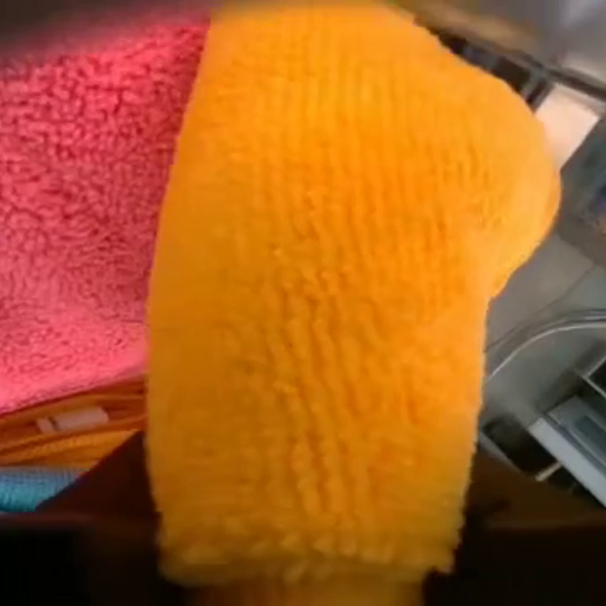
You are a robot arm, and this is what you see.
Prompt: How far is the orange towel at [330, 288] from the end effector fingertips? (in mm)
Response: 50

